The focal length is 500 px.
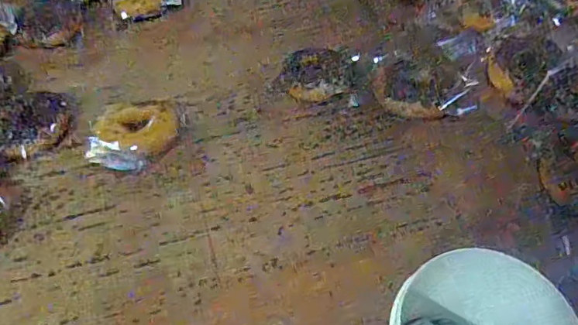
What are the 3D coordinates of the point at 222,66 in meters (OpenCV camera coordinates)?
(-0.085, -0.124, 0.639)

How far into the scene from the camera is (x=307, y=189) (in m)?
0.510

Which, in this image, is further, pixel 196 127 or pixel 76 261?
pixel 196 127

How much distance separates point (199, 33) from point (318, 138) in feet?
0.793

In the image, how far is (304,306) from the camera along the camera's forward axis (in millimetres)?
434

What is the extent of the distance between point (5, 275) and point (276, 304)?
0.808 ft

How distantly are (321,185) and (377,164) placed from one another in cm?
6.8

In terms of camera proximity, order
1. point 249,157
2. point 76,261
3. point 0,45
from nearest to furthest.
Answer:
point 76,261
point 249,157
point 0,45

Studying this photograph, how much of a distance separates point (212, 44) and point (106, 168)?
0.769 ft

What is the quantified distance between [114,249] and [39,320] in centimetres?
8.5

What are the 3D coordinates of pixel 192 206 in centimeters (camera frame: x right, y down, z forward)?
(-9.6, 4.4, 49.8)

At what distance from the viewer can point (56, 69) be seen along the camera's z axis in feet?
2.009

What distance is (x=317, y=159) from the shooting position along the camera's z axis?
0.536m

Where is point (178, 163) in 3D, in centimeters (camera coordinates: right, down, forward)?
(-11.7, 0.1, 52.7)

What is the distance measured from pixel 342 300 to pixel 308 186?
0.413 ft

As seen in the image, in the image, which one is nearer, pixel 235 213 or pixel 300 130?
pixel 235 213

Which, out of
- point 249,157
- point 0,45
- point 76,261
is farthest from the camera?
point 0,45

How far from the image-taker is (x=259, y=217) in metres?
0.490

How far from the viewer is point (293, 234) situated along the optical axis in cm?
47.7

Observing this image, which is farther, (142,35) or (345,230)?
(142,35)

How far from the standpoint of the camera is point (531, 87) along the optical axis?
53.6 centimetres

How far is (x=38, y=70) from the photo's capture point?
0.604m

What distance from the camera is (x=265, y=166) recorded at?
0.530 metres
